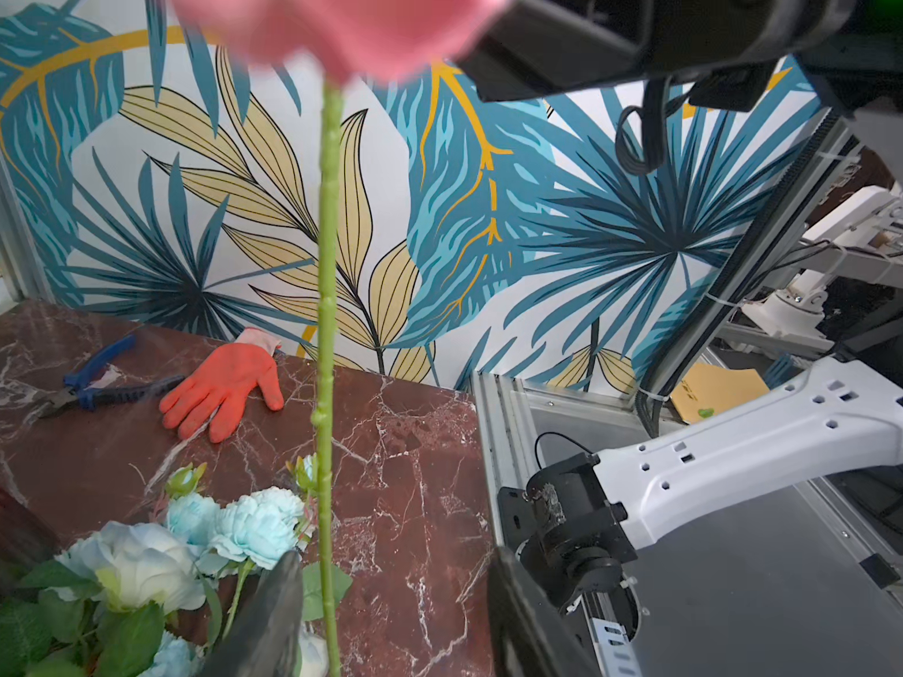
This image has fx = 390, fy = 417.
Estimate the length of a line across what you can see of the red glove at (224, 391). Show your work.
Physical size ≈ 16.0 cm
Opposite edges: (163, 424), (275, 364)
Size in the image = √((275 − 163)² + (424 − 364)²) = 127 px
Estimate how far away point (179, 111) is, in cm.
47.9
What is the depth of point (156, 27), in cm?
43.4
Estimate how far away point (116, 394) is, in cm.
47.6
